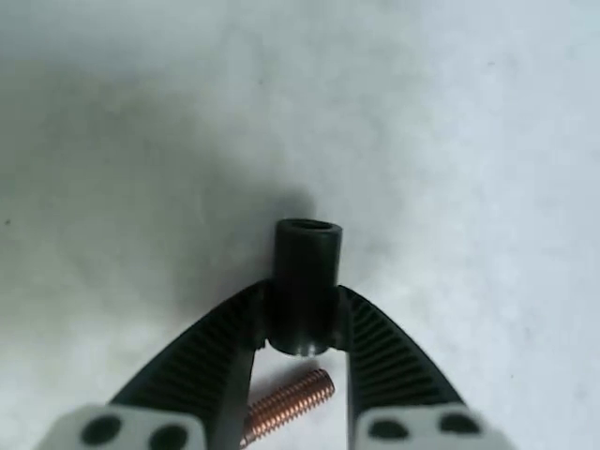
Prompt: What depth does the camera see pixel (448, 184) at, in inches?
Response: 6.2

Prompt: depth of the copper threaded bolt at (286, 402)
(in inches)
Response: 5.2

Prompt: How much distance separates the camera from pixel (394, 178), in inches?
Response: 5.9

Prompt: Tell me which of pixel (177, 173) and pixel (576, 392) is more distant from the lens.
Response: pixel (576, 392)

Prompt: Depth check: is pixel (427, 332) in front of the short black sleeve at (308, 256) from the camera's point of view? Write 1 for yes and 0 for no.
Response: 0

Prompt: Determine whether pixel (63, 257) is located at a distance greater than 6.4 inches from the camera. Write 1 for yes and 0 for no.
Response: 0

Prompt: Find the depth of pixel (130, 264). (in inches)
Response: 4.6

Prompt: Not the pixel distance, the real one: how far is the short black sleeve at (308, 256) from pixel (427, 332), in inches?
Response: 3.0

